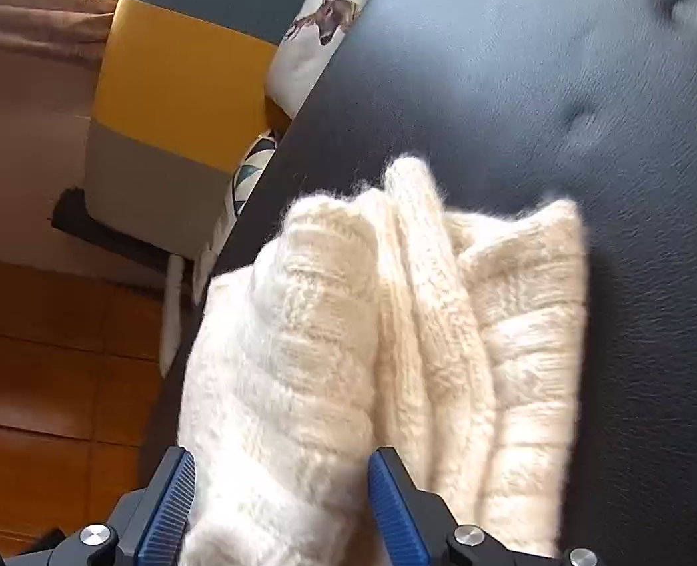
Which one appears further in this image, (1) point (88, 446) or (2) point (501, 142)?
(1) point (88, 446)

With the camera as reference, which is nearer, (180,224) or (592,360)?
(592,360)

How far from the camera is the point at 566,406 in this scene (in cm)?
14.1

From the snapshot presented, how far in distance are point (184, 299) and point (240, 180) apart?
1.420 feet

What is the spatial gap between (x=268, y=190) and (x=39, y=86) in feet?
3.899

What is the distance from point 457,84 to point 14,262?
2046 millimetres

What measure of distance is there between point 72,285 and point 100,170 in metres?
0.726

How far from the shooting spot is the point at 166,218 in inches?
49.20

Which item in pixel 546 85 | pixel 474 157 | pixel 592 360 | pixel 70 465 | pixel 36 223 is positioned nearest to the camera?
pixel 592 360

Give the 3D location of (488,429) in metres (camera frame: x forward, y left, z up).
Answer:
(0.148, -0.057, -0.054)

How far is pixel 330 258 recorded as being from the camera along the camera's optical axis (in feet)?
0.449

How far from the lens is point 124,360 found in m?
1.476

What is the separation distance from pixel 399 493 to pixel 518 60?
0.753 ft

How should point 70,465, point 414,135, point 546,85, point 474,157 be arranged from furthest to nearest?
point 70,465 → point 414,135 → point 474,157 → point 546,85

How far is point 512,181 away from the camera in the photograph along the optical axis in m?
0.196

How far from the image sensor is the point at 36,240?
1448 mm

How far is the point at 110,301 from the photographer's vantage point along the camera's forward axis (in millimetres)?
1621

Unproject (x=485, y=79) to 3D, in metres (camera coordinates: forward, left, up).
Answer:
(0.222, -0.087, 0.126)

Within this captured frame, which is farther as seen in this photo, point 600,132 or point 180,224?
point 180,224

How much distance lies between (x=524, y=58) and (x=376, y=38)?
0.203 meters

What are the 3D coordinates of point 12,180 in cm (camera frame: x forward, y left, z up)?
(120.6, 129.0, 48.1)

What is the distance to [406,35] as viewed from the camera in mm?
309

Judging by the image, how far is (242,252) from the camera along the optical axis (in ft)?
1.857
